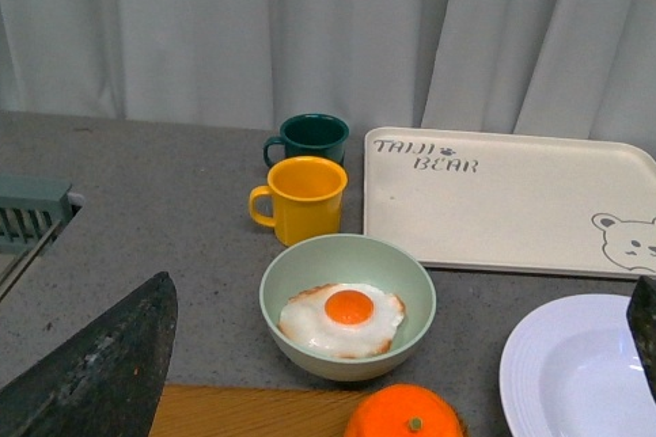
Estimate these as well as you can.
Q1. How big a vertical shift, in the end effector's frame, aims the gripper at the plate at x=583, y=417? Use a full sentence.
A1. The gripper's vertical error to the plate at x=583, y=417, expressed in its own frame, is 26.7 cm down.

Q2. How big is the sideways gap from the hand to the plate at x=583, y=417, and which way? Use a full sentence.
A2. The side-to-side move that centers the gripper on the plate at x=583, y=417 is 16.0 cm to the right.

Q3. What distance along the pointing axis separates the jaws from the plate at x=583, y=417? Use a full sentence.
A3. The approach-axis offset between the TCP and the plate at x=583, y=417 is 17.6 cm.

